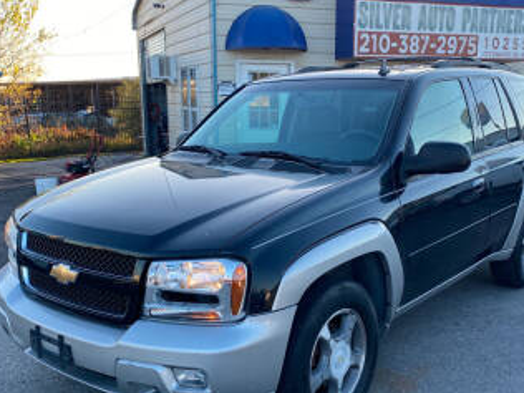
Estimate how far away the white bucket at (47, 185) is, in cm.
977.3
